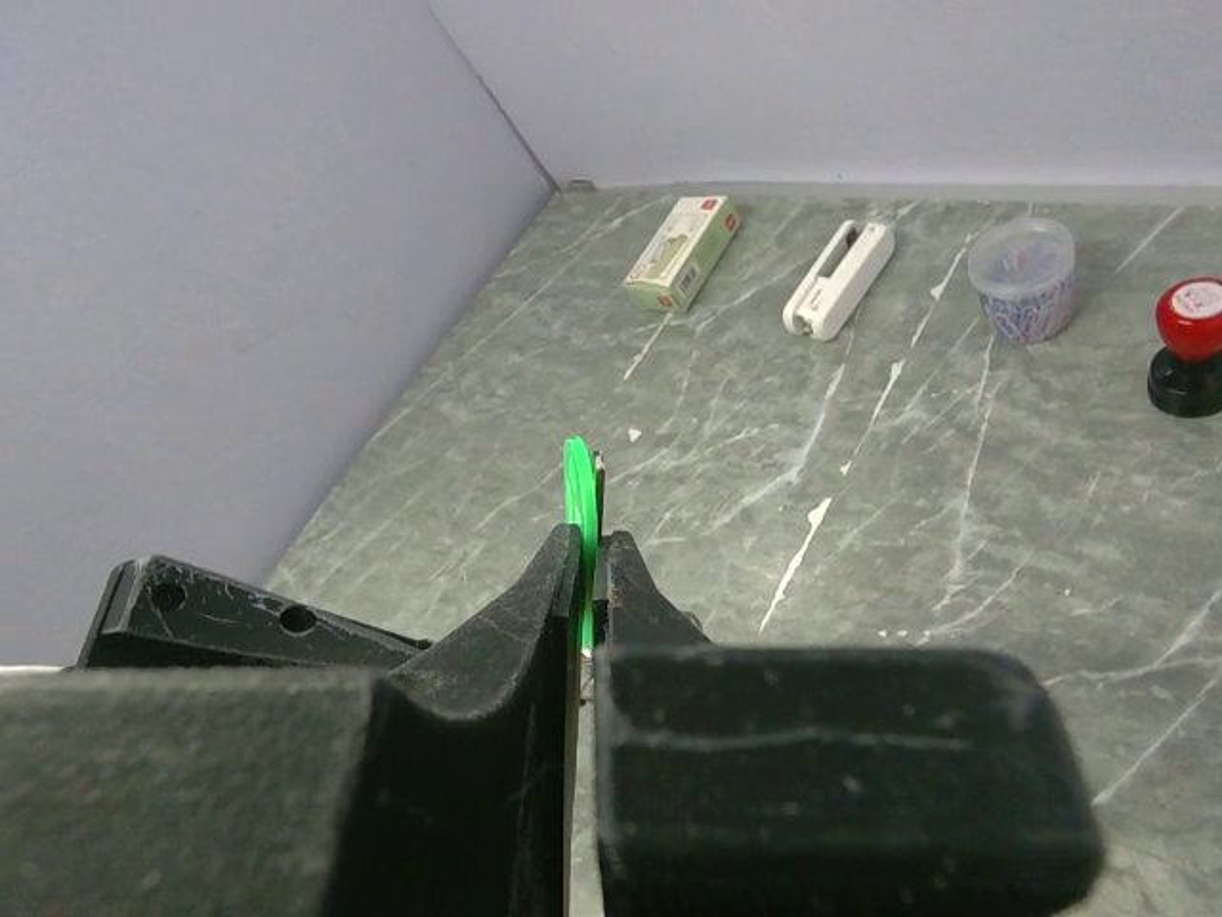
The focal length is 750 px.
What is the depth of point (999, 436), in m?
0.460
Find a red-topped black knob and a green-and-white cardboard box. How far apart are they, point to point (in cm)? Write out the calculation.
Red-topped black knob: at (1186, 371), depth ≈ 39.8 cm
Green-and-white cardboard box: at (669, 276), depth ≈ 64.6 cm
Offset in the image plane ≈ 28.5 cm
Depth offset = 64.6 − 39.8 = 24.8 cm
Distance = √(offset in the image plane² + depth offset²) = √(28.5² + 24.8²) = 37.8 cm
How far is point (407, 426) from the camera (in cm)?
78.0
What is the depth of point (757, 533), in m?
0.506
